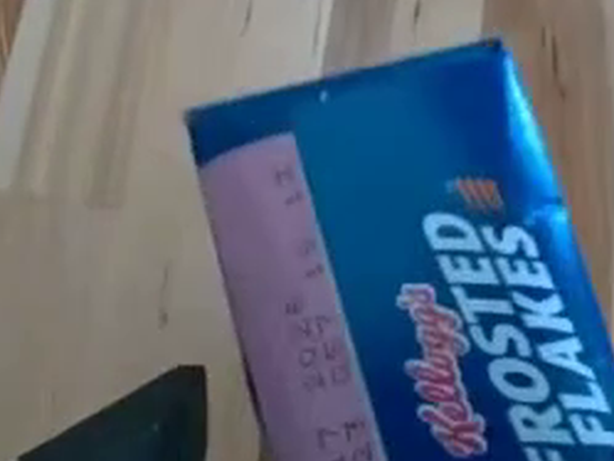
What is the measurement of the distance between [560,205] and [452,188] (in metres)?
0.013

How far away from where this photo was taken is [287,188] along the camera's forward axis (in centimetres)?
9.2

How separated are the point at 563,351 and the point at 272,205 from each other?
3.6cm

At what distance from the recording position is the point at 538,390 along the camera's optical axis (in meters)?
0.085

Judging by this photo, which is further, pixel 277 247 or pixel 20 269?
pixel 20 269

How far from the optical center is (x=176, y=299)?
214mm

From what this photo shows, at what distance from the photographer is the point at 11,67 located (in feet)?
0.761

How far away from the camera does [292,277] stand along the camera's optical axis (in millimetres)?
90

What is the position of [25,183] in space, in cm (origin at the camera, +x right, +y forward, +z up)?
(-7.6, 22.3, 1.3)

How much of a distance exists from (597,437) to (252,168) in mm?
48

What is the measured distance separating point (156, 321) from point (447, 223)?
137 mm

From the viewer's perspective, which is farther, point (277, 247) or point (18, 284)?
point (18, 284)

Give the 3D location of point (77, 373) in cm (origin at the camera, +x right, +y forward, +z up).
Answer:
(-5.9, 20.9, -3.7)

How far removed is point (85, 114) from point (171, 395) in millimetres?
154

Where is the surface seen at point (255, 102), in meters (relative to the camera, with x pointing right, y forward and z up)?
(-0.006, 0.095, 0.015)

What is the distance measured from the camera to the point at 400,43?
0.768ft

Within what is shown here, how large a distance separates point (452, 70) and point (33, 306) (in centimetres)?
15.4

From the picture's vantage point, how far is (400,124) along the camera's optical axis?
92 mm

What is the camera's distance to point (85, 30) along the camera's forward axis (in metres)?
0.235

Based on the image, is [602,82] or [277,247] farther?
[602,82]

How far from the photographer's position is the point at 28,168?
0.224 meters
